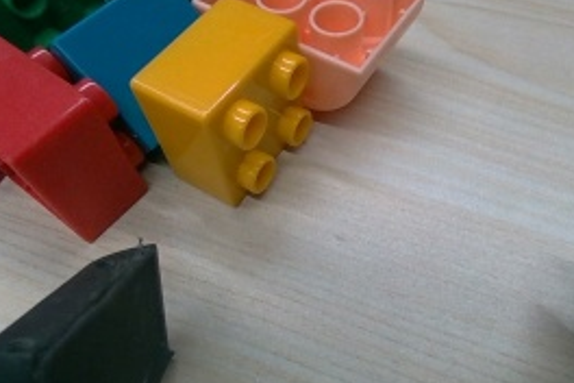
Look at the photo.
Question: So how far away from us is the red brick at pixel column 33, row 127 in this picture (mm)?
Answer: 87mm

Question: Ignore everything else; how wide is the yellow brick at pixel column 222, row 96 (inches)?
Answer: 1.6in

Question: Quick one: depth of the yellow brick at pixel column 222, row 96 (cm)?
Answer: 8.9cm

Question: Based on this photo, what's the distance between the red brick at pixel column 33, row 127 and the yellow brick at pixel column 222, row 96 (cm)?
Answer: 3.5cm

